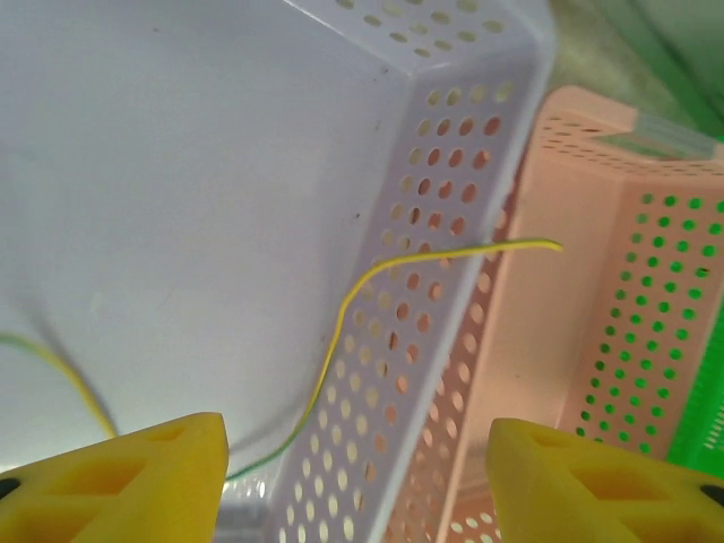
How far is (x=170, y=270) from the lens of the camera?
8.05 inches

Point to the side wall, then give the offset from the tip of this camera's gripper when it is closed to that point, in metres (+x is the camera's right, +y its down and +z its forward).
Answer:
(373, 277), offset (0.009, -0.033, 0.142)

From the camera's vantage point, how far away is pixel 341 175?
23.3 cm

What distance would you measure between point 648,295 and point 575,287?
5.0 centimetres

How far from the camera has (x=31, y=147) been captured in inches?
6.64

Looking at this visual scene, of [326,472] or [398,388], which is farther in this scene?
[326,472]

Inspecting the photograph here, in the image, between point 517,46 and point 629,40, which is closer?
point 517,46

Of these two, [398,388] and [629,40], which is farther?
[629,40]

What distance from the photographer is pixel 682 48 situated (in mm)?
354

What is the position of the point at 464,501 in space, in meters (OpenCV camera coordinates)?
(0.085, 0.175, 0.342)

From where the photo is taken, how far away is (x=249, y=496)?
25.7cm

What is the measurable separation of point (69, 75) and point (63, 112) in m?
0.01

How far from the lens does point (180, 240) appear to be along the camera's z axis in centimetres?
20.3

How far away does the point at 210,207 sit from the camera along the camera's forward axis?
0.21 meters

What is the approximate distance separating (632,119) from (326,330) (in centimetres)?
18.7

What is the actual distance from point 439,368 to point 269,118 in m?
0.14

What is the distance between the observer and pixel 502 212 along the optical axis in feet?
0.64

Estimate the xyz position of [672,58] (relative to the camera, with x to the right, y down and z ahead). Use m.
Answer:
(0.256, -0.174, 0.354)
